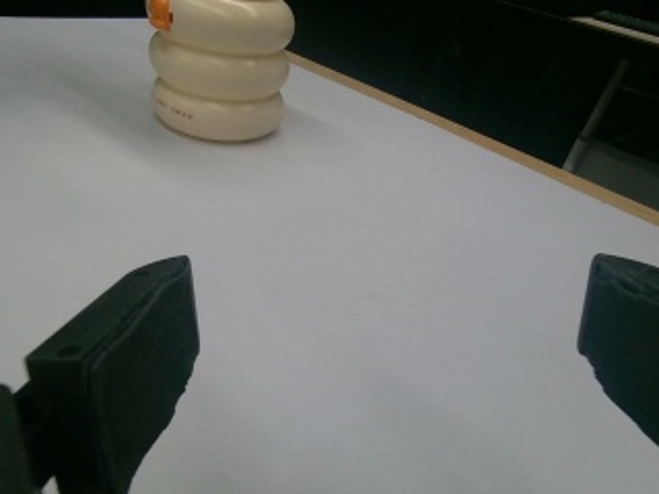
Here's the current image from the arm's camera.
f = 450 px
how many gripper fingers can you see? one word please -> two
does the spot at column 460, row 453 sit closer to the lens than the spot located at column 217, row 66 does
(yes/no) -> Yes.
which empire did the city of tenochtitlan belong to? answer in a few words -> the aztec empire
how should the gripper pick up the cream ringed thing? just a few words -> gently, around its sides
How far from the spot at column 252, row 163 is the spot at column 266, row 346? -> 17.3 cm.
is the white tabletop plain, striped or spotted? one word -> plain
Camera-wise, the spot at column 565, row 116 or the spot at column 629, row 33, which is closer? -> The spot at column 629, row 33.
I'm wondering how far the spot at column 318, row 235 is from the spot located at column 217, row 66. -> 14.0 cm.
